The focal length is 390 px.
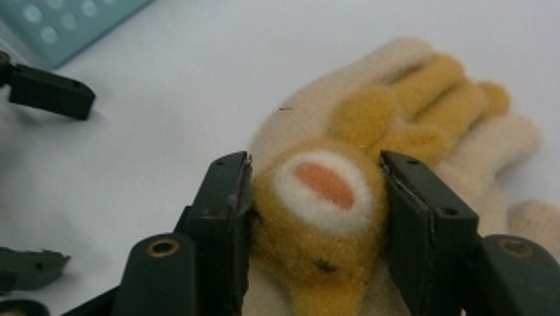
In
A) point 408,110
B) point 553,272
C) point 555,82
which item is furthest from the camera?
point 555,82

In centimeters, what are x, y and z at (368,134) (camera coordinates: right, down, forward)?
(2.5, -0.7, 10.7)

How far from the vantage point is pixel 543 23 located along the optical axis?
8.36 inches

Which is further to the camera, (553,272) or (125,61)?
(125,61)

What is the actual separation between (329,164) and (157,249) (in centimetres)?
4.2

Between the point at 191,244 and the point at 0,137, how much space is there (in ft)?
0.71

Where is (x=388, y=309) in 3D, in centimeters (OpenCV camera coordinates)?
(2.6, 3.6, 9.0)

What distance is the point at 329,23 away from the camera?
23.7 cm

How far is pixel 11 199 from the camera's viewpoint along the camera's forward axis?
20.1 cm

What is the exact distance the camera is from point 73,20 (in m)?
0.24

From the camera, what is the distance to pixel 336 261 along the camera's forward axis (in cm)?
8.5

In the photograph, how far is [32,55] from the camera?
0.24 m

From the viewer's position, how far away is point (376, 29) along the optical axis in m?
0.23

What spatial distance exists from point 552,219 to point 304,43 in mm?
154

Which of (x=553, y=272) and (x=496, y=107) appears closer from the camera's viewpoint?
(x=553, y=272)

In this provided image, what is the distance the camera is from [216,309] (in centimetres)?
7.4

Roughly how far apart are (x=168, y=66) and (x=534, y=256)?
0.22 meters

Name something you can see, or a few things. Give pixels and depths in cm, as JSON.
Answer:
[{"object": "beige glove", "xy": [491, 142], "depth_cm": 14.4}]
